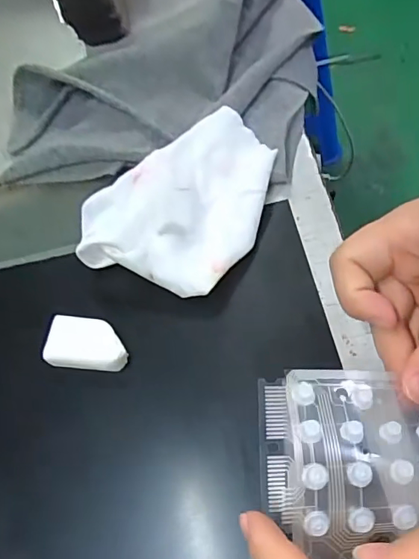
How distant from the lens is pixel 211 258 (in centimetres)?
27.7

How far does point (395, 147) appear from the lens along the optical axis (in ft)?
4.924

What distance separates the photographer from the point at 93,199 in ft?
1.013

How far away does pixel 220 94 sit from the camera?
1.126ft

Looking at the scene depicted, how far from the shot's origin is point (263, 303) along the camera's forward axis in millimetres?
267

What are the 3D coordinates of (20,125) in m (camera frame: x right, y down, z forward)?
(-0.109, -0.084, 0.378)

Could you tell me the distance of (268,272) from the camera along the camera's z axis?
10.84 inches

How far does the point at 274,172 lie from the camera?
1.008 ft

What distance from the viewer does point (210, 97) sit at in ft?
1.129

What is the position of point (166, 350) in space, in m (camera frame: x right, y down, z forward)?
(-0.020, 0.042, 0.264)

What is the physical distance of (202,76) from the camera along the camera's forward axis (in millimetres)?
345
